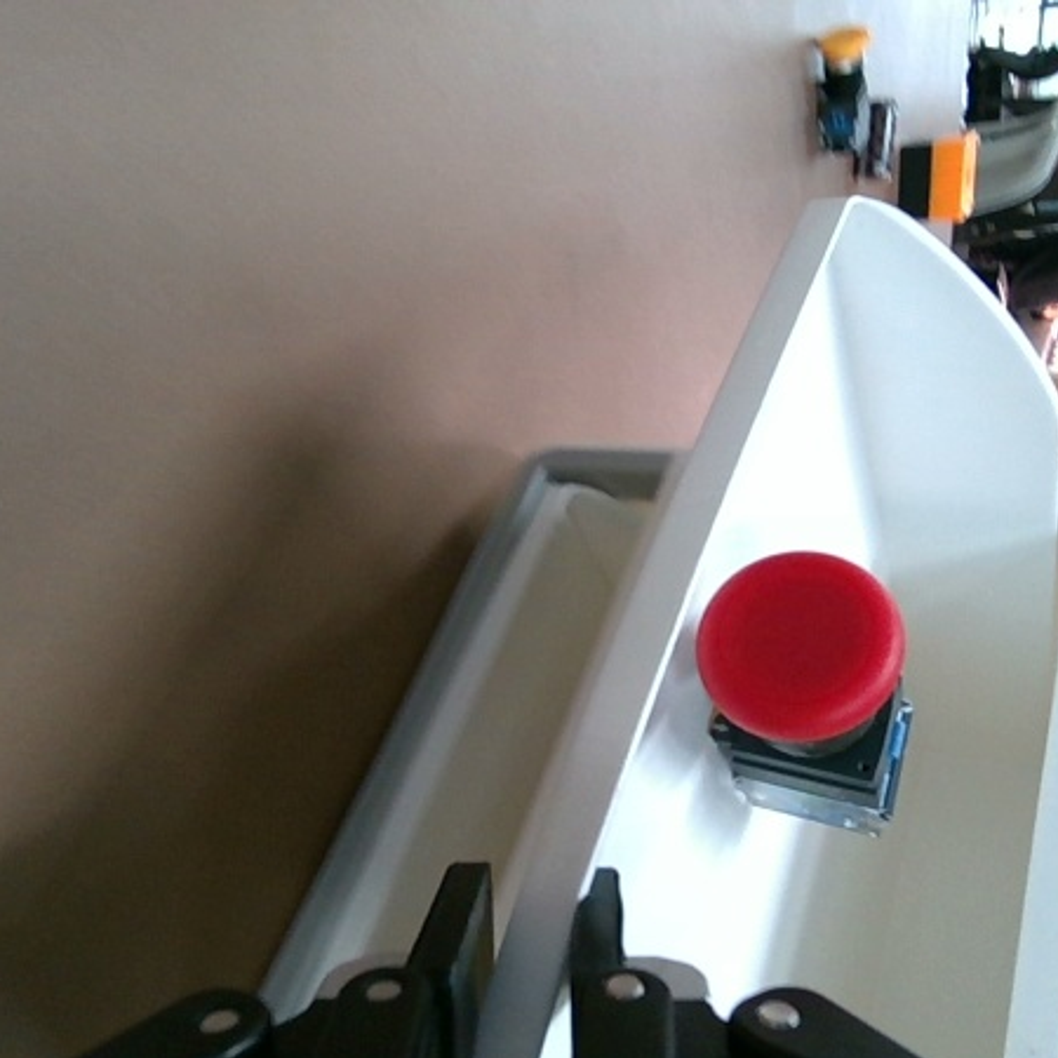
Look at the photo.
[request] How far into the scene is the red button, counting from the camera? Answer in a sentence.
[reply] Along the camera's viewing axis, the red button is 167mm out.
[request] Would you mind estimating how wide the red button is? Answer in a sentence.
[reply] The red button has a width of 37mm.
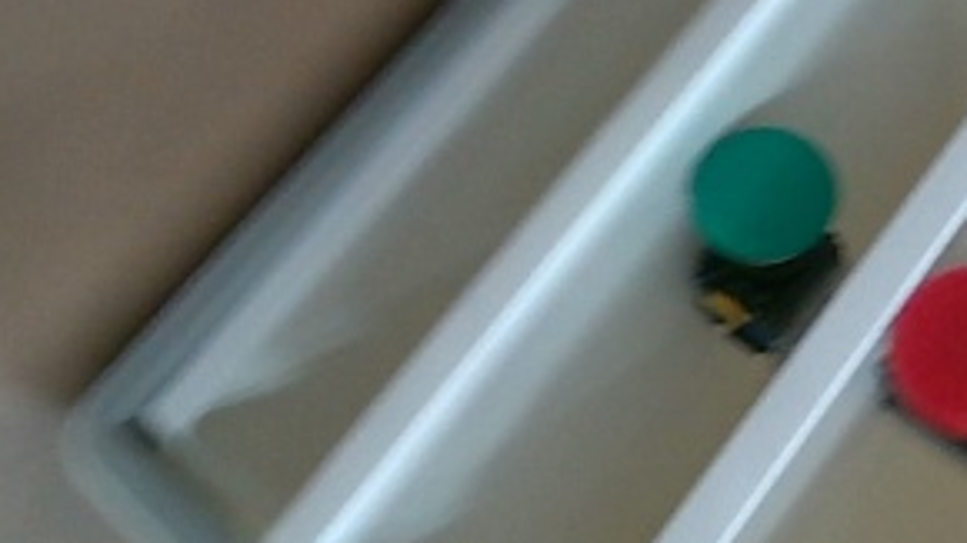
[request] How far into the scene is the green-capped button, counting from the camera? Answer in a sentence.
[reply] Along the camera's viewing axis, the green-capped button is 332mm out.
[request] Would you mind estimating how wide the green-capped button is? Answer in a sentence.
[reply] The green-capped button has a width of 37mm.
